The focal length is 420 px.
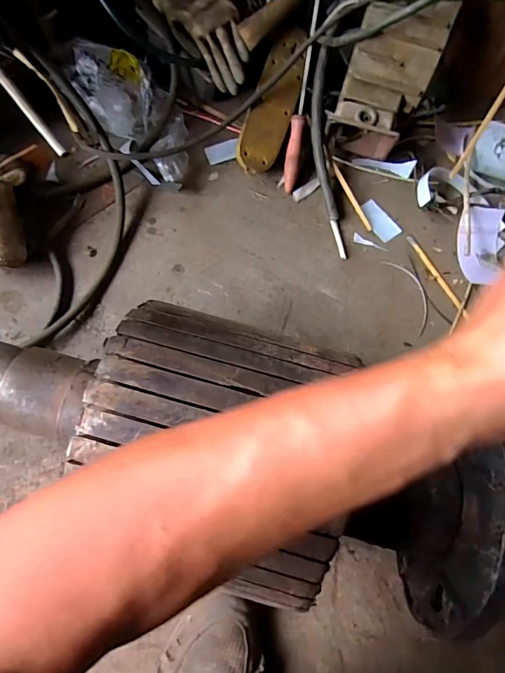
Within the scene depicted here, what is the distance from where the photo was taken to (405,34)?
51.9 cm

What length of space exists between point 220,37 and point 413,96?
0.265 m

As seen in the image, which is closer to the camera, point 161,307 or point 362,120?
point 161,307

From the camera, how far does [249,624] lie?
1.503 feet

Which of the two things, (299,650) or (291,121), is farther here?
(291,121)

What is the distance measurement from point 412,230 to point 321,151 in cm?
17.9

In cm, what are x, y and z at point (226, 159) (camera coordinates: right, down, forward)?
(-4.1, -27.3, 64.9)

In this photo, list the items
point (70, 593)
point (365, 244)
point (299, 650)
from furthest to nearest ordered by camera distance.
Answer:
point (365, 244) → point (299, 650) → point (70, 593)

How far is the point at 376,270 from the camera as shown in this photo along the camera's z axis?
612 millimetres

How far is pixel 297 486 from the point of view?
0.581 ft

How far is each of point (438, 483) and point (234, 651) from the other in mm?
284

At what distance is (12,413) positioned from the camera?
39.6 centimetres

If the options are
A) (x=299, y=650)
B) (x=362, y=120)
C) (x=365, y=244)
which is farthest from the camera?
(x=365, y=244)

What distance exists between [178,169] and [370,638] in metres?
0.662

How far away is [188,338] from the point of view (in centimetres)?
35.0

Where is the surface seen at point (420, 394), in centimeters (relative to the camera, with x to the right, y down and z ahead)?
(6.8, 2.3, 17.0)

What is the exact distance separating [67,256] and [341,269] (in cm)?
39.0

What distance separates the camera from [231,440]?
0.184m

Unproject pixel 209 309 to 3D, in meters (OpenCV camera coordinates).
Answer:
(-0.060, -0.037, 0.580)

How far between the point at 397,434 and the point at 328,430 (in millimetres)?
28

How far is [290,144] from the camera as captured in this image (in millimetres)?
618

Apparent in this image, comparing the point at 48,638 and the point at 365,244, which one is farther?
the point at 365,244

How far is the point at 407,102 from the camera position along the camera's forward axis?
1.851 ft
